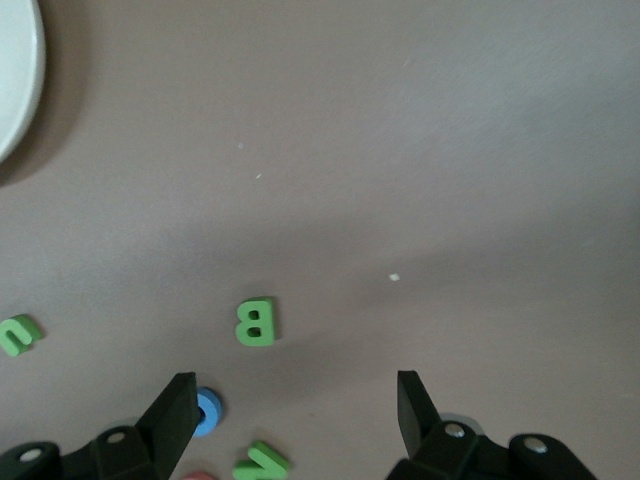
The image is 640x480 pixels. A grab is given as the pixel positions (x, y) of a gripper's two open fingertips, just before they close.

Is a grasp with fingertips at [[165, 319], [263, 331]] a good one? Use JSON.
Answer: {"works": false, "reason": "finger_hits_object"}

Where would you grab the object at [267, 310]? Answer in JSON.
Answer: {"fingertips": [[222, 320], [291, 320]]}

